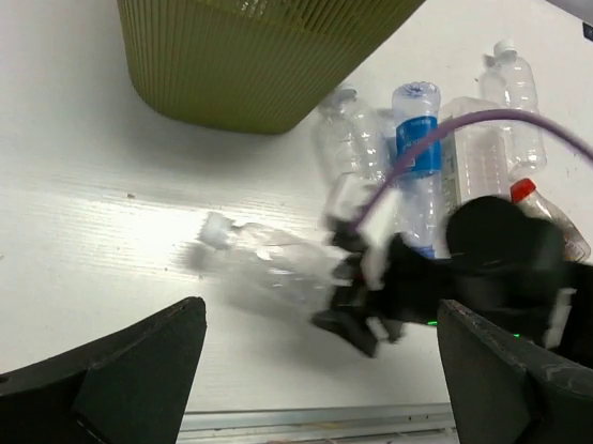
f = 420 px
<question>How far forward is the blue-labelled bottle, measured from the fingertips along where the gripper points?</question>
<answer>around 38.7 cm</answer>
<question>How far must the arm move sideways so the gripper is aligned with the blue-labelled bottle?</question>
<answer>right by 10.3 cm</answer>
